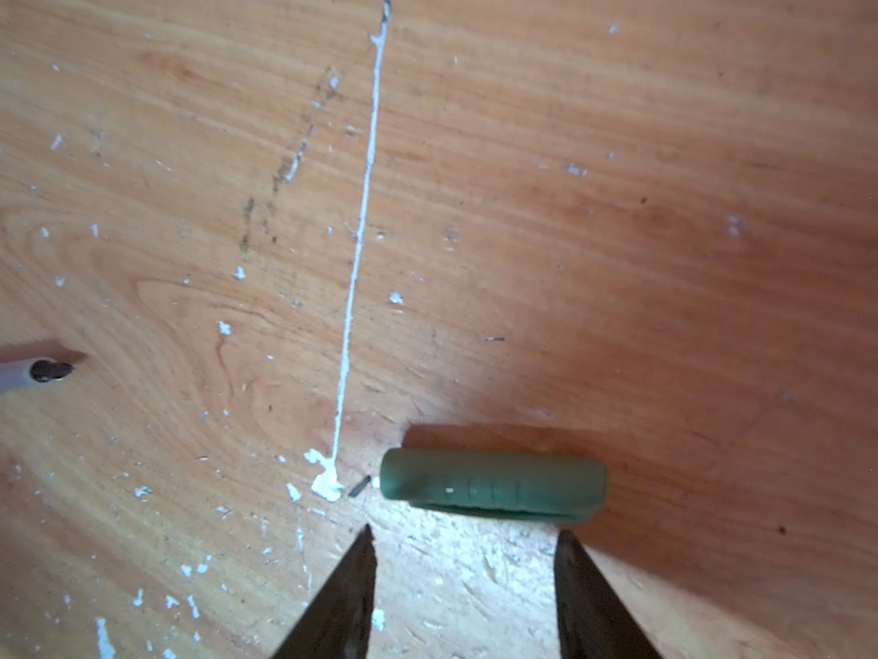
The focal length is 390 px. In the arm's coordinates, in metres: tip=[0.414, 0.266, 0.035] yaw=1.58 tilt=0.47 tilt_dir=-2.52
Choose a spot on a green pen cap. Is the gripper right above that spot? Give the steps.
Green pen cap: pixel (494, 486)
Going straight down, the gripper lands at: (483, 522)
Offset right in the image ≈ 0.005 m
Offset up in the image ≈ 0.015 m
Image right, in the arm's axes = (cos(yaw), sin(yaw)) = (cos(1.58), sin(1.58)) = (-0.009, 1.000)
Image up, in the arm's axes = (-sin(yaw), cos(yaw)) = (-1.000, -0.009)
Move = offset right * image right + offset up * image up = 0.005 * (-0.009, 1.000) + 0.015 * (-1.000, -0.009) = (-0.015, 0.005) m
Goal = tip + move = (0.414, 0.266) + (-0.015, 0.005) = (0.399, 0.271) m
Length of the move = sqrt((-0.015)^2 + 0.005^2) = 0.016 m
Lined up (within 0.02 m)? 0.016 < 0.02, so yes
